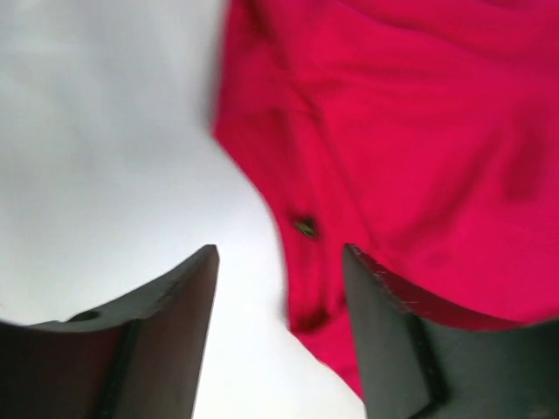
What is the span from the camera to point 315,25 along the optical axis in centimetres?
18.2

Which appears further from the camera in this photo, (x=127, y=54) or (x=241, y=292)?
(x=241, y=292)

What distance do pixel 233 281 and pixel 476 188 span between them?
0.18m

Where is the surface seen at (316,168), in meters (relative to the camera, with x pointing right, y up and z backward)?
(0.021, 0.024, -0.209)

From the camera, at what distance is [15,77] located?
0.539 feet

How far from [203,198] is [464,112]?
0.17m

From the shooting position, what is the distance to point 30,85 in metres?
0.17

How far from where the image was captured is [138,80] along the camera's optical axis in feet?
0.58

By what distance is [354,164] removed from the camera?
211 millimetres

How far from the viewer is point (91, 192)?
0.611ft

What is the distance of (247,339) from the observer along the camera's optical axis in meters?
0.23

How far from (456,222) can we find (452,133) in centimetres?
6.5

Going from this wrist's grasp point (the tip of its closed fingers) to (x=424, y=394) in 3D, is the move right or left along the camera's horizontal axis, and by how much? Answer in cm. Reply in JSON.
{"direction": "right", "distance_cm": 3.0}

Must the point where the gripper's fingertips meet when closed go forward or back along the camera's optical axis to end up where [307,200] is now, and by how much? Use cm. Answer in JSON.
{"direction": "forward", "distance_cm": 6.3}

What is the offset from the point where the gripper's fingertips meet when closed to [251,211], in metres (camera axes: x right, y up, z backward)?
(-0.017, 0.016, -0.063)

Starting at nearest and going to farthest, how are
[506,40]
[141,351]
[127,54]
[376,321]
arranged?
[141,351] → [376,321] → [127,54] → [506,40]

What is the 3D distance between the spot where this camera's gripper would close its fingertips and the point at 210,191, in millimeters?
72

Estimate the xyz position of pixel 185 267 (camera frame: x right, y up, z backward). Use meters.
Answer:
(-0.032, -0.020, -0.113)

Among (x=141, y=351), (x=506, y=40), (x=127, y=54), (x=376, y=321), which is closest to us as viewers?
(x=141, y=351)

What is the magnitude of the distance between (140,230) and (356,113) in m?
0.14

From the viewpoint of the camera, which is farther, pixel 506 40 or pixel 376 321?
pixel 506 40

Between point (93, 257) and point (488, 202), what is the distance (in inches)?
10.38

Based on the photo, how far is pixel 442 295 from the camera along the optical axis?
26.3 cm

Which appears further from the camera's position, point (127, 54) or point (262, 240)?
point (262, 240)

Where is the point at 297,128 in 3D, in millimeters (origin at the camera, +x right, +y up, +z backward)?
(9, 47, -200)

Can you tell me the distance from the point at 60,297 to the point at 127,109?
115mm

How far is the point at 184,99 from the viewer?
18.5cm
